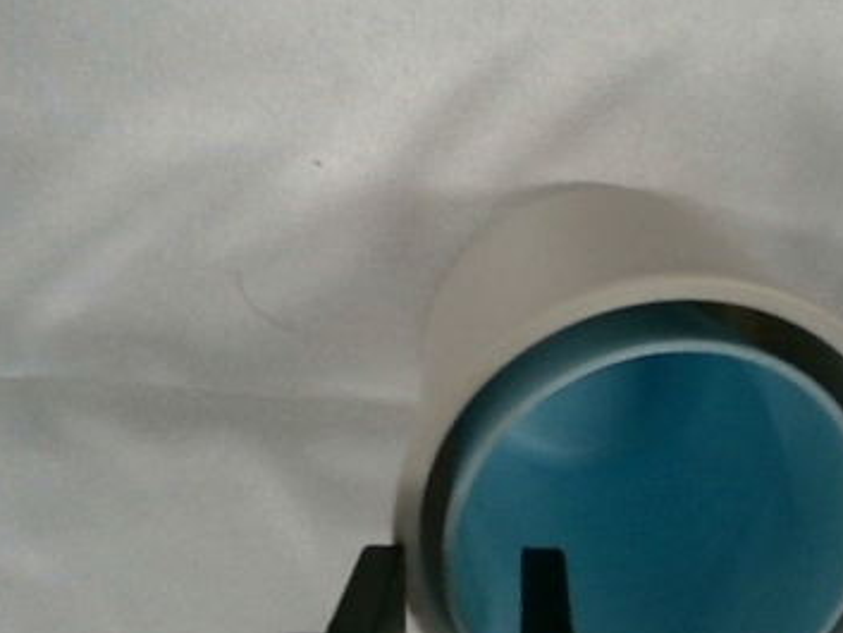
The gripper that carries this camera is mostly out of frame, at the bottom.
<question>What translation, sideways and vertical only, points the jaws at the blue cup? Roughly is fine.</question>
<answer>The move is 0.05 m to the right and 0.01 m up.</answer>
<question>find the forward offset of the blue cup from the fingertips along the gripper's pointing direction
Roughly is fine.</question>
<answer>0.05 m along the approach axis.</answer>
